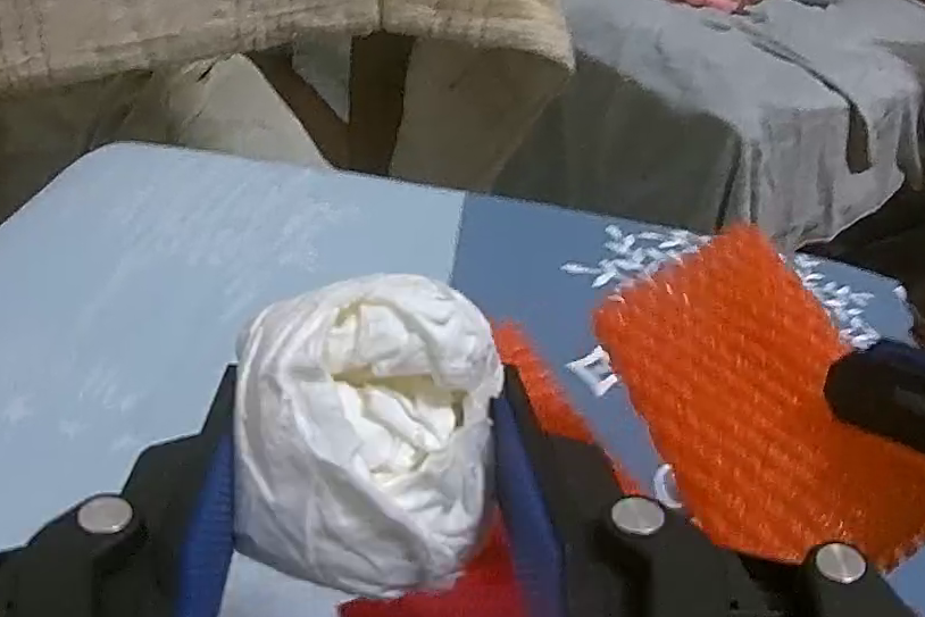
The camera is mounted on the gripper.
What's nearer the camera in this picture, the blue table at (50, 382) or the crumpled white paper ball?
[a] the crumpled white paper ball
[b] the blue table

a

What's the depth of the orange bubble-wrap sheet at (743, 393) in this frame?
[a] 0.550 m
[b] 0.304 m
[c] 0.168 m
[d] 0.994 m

c

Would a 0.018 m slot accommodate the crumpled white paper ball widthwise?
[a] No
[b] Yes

a

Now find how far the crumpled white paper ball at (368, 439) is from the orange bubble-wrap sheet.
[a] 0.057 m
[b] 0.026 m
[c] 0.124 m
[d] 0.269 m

c

